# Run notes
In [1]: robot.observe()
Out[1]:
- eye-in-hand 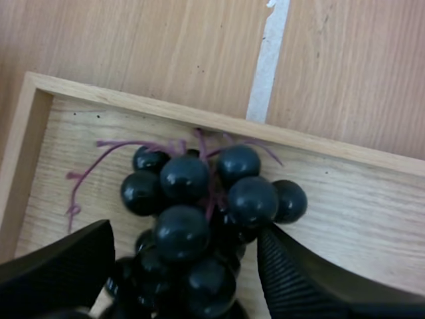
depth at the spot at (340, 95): 16 cm
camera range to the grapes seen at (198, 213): 9 cm
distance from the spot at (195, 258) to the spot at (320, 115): 12 cm
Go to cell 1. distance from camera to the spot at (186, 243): 9 cm
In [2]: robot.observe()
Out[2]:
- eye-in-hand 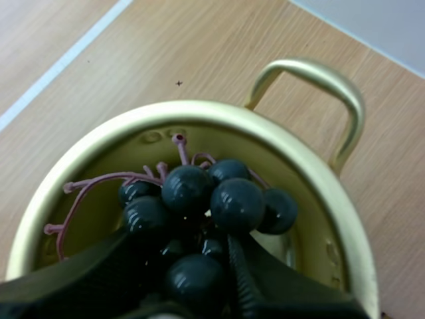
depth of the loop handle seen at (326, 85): 10 cm
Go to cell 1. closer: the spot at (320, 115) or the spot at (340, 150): the spot at (340, 150)
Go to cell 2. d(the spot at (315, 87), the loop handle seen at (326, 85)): 10 cm
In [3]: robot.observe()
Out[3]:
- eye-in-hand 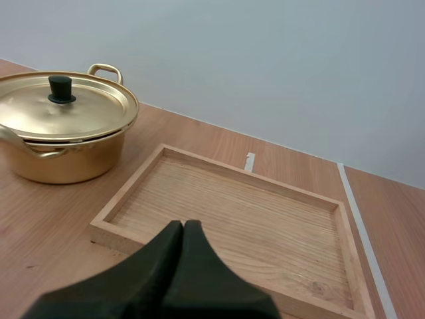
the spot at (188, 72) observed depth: 45 cm
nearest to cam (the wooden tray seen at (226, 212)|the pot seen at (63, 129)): the pot
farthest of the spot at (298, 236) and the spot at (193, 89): the spot at (193, 89)
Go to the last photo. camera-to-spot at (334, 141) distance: 46 cm
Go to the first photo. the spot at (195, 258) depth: 9 cm
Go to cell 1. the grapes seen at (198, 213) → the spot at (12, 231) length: 13 cm
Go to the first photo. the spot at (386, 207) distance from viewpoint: 14 cm
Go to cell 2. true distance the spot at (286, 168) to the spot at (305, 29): 15 cm
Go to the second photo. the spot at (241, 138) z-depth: 12 cm
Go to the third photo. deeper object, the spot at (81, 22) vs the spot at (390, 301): the spot at (81, 22)
